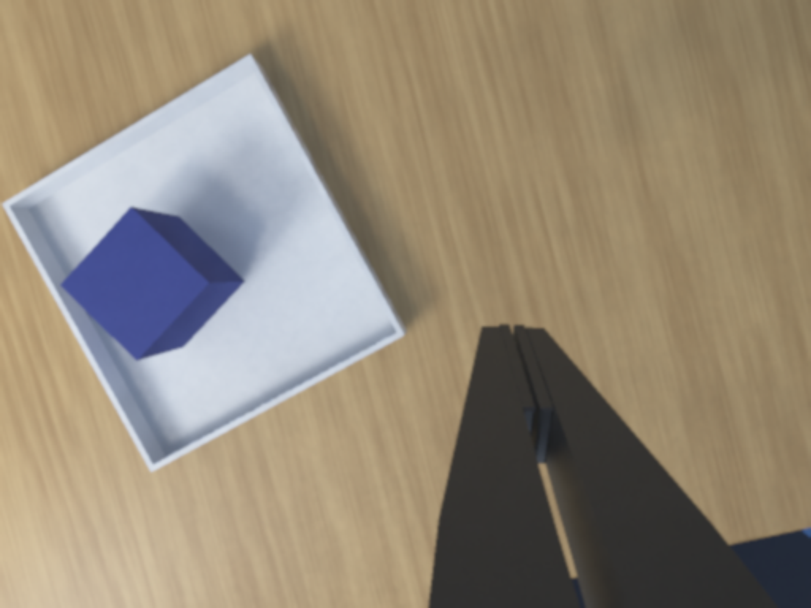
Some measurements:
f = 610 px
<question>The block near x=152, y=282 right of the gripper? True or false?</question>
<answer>False.</answer>
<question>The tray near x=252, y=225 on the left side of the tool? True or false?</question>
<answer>True.</answer>
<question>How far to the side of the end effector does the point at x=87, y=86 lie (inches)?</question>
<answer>Left 5.9 inches.</answer>
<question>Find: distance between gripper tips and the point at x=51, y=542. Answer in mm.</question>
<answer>~232 millimeters.</answer>
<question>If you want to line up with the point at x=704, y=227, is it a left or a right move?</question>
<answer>Right.</answer>
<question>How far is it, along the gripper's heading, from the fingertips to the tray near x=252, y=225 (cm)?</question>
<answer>~11.8 centimeters.</answer>
